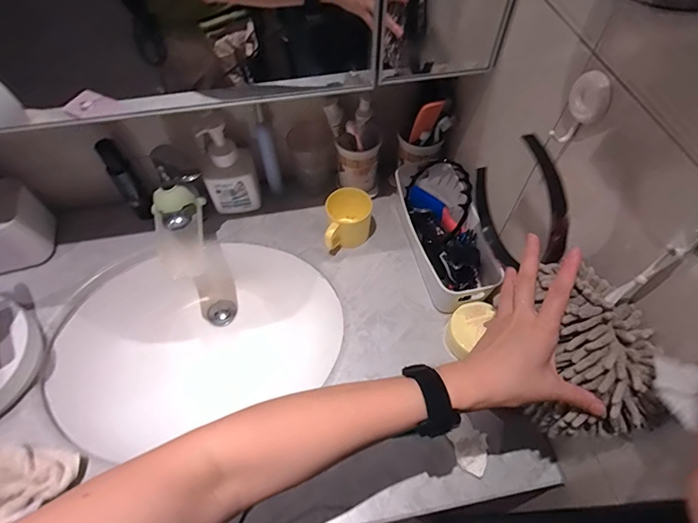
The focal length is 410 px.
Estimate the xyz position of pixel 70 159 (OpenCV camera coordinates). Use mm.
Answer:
(-466, -170, 691)

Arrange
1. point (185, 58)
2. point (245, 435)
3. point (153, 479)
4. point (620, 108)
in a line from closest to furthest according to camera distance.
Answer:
point (153, 479), point (245, 435), point (620, 108), point (185, 58)

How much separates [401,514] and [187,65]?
3.367ft

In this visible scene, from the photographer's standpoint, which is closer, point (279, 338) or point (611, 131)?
point (611, 131)

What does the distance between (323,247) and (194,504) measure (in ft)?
1.608

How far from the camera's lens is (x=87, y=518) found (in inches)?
9.04

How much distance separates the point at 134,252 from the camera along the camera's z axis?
71.6 cm

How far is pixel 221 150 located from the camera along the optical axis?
686mm

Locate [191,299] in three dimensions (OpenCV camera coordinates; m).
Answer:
(-0.307, 0.074, 0.803)

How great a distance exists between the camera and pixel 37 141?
655mm

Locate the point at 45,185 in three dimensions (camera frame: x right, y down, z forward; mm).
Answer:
(-530, -133, 720)

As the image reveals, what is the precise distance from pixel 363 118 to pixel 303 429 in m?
0.500

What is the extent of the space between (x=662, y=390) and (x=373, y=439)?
0.219 metres

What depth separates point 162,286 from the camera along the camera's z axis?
77.7 centimetres

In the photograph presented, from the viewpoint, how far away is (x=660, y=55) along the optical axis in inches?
11.80

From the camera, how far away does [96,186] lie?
731mm

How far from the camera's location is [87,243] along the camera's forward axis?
0.737 m

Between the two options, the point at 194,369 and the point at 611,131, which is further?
the point at 194,369

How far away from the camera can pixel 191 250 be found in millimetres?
649

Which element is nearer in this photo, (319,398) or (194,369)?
(319,398)

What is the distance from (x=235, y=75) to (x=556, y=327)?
3.008ft

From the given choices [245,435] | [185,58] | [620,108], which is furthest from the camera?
[185,58]

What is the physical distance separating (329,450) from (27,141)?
0.683m
